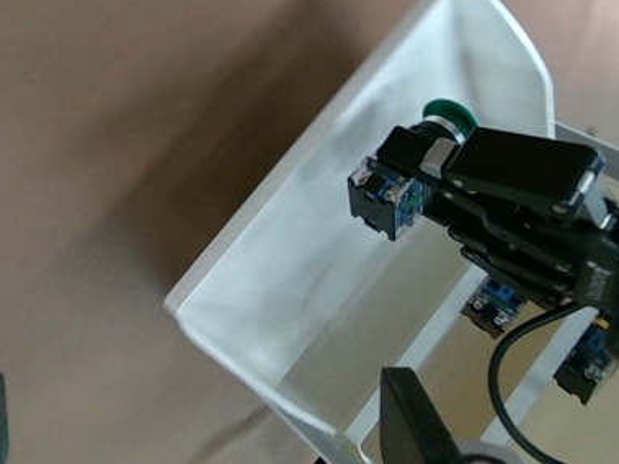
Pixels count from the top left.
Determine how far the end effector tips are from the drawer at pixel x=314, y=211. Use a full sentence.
Measured at the fingertips, my distance to the drawer at pixel x=314, y=211 is 25.7 centimeters.
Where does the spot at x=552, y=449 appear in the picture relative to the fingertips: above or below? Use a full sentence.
The spot at x=552, y=449 appears below the fingertips in the picture.
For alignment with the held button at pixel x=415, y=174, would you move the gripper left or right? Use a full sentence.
The side of the gripper that the held button at pixel x=415, y=174 is on is the right.
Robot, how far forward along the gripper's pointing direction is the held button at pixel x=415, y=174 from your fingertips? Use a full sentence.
The fingertips would come level with the held button at pixel x=415, y=174 after a forward move of 19.9 centimeters.
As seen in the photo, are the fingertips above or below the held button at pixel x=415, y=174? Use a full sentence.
The fingertips appear below the held button at pixel x=415, y=174 in the photo.
